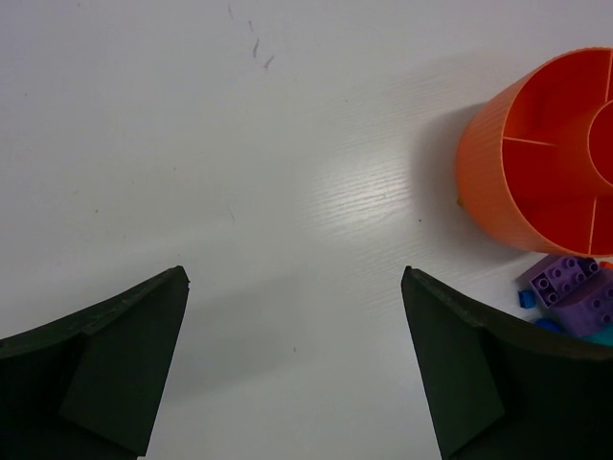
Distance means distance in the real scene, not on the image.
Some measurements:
pixel (324,161)–pixel (224,258) distance: 12 cm
pixel (82,99) → pixel (70,80) length: 2 cm
pixel (224,258) z-depth: 33 cm
distance camera to pixel (324,161): 34 cm
camera depth of pixel (302,312): 34 cm
camera range to pixel (82,99): 32 cm
